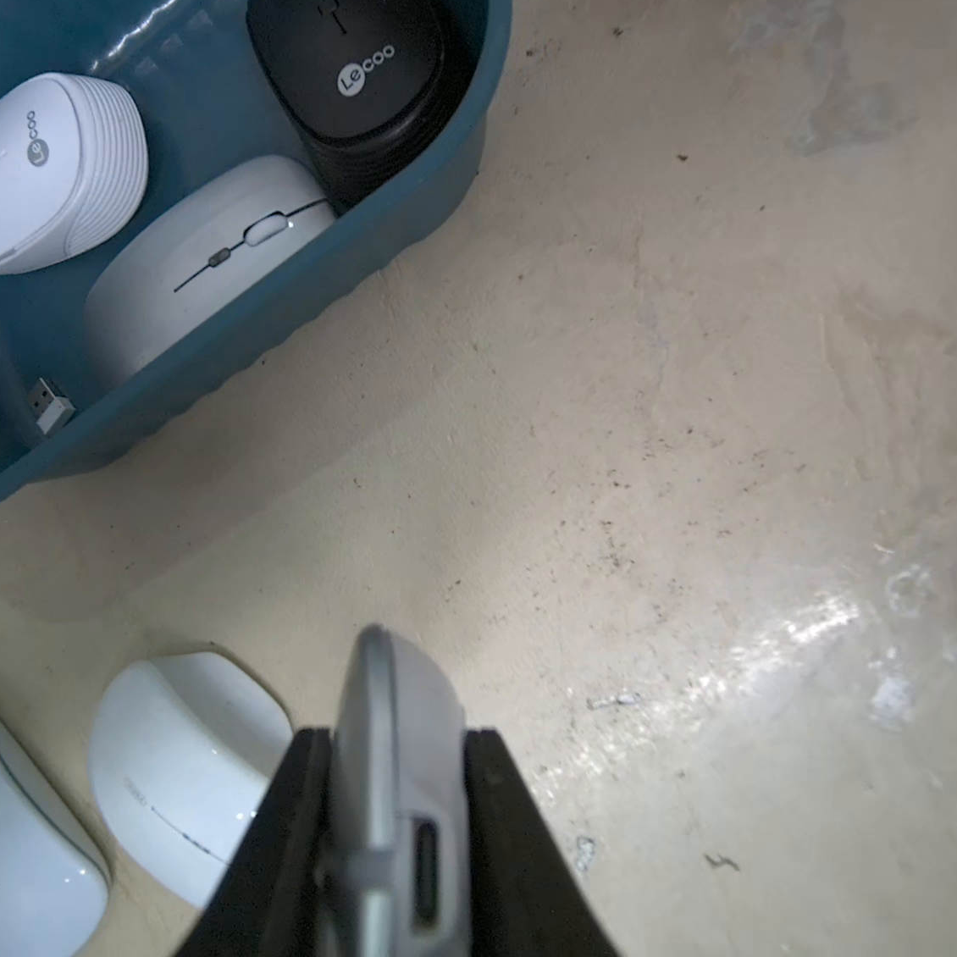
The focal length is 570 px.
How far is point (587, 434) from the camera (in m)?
0.188
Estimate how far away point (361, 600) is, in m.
0.202
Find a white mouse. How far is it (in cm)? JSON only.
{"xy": [13, 866], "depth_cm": 20.7}
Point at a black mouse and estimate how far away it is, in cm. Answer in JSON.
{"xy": [356, 44], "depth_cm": 17.3}
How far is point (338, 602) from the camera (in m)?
0.204
